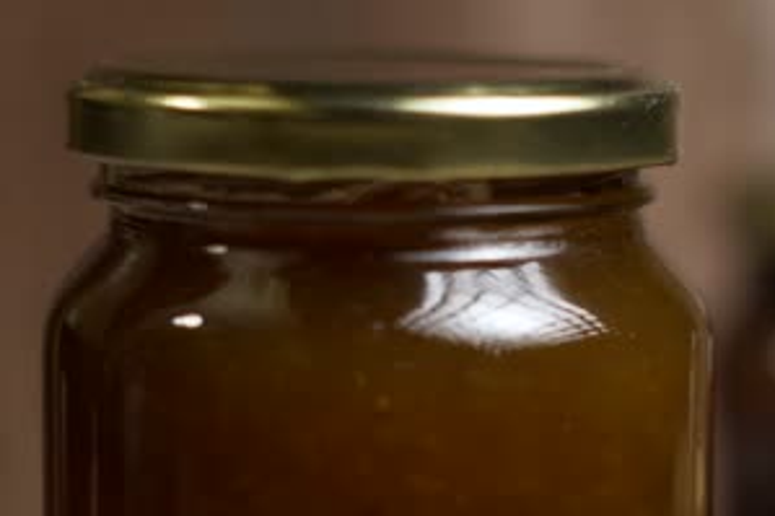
How far away from the viewer does the jar neck @ <371, 206> sit?

The jar neck @ <371, 206> lies at roughly 390 mm from the camera.

The spot at <226, 123> is less than 310 mm from camera, true?

No.

How far is the spot at <589, 265> from where the picture was taken?

The camera sees the spot at <589, 265> at a depth of 404 mm.

camera to the spot at <265, 486> distance pls

The camera is separated from the spot at <265, 486> by 384 mm.

From the jar neck @ <371, 206>, how far is the spot at <265, 486>?

Straight-line distance, the jar neck @ <371, 206> to the spot at <265, 486>: 33 mm.

Depth of the spot at <584, 133> from the viewer?

From the lens, the spot at <584, 133> is about 396 mm away.

